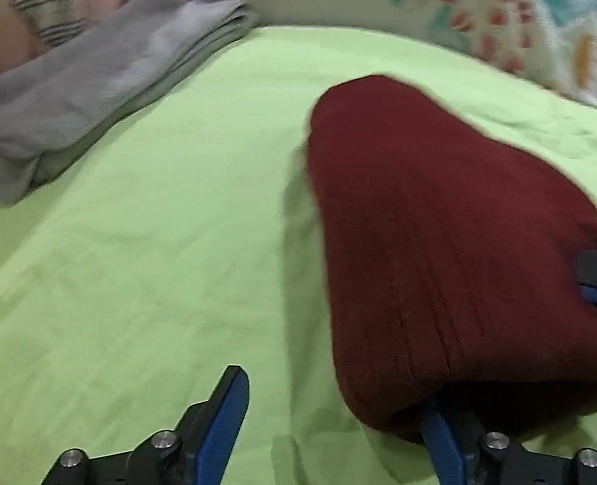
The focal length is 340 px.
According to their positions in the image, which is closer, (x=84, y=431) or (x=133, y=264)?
(x=84, y=431)

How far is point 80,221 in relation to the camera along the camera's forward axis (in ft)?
0.756

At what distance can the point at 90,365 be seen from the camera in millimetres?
153

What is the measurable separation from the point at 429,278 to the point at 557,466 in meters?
0.073

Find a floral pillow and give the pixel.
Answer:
[530, 9]

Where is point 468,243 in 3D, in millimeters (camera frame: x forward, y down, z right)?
(117, -1, 63)

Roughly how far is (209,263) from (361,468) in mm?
140

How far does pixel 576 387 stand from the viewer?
0.135 m

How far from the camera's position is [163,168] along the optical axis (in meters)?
0.279

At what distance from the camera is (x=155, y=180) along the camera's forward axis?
26.7 centimetres

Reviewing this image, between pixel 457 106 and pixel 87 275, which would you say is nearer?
pixel 87 275

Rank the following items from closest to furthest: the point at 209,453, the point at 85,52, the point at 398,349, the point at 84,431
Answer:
the point at 209,453, the point at 398,349, the point at 84,431, the point at 85,52

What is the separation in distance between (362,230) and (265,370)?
0.080 meters

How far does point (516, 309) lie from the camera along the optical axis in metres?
0.100

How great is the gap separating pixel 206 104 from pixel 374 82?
0.215 m

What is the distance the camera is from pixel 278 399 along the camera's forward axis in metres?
0.145

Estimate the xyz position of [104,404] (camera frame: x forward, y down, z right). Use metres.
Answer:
(0.139, 0.077, -0.101)

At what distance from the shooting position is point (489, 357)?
9.0 cm
